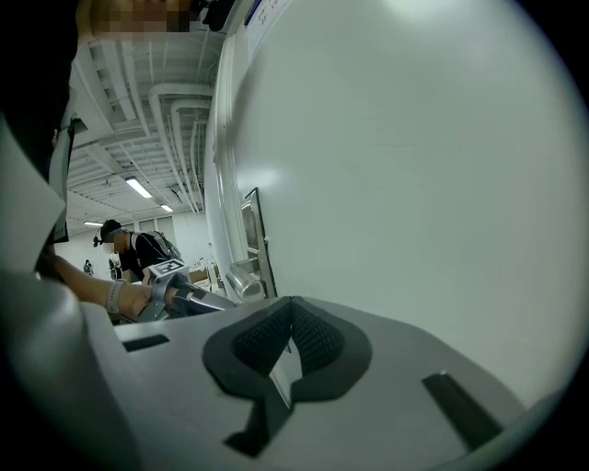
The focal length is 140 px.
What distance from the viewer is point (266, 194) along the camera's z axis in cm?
19.8

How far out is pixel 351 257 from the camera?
102 mm

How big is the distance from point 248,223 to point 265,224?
5.2 cm

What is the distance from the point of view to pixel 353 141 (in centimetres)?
8.0

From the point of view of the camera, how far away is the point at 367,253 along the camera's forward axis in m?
0.091

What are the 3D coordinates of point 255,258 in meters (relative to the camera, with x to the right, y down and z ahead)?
(-0.071, 0.048, 0.241)

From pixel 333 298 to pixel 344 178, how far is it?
10.6 cm

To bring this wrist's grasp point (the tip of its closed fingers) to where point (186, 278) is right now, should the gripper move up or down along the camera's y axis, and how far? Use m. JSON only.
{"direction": "down", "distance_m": 0.030}

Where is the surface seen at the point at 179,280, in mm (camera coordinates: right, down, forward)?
(-201, 83, 194)

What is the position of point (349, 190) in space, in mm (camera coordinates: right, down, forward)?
(38, -29, 92)

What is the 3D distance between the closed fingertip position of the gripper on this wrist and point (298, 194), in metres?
0.098

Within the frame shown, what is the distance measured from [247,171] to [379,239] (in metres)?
0.254

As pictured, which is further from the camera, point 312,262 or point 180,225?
point 180,225

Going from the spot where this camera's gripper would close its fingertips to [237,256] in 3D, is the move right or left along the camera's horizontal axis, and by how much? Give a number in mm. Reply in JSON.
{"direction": "left", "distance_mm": 152}

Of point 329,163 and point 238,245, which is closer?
point 329,163

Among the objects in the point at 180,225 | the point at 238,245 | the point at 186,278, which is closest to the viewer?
the point at 186,278

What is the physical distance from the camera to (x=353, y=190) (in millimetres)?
90

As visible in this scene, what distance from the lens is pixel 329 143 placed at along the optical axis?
9.7cm

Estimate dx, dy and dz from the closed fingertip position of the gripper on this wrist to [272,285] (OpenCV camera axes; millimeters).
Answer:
(-31, 38, 122)

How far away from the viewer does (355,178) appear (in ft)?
0.285

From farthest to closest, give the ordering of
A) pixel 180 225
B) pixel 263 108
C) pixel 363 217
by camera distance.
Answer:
pixel 180 225 > pixel 263 108 > pixel 363 217

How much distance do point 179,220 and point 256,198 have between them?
480.7cm

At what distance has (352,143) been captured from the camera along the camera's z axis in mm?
81

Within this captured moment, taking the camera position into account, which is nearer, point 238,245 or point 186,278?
point 186,278

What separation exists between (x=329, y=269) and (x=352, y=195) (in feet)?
0.222

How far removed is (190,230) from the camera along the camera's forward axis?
12.027 ft
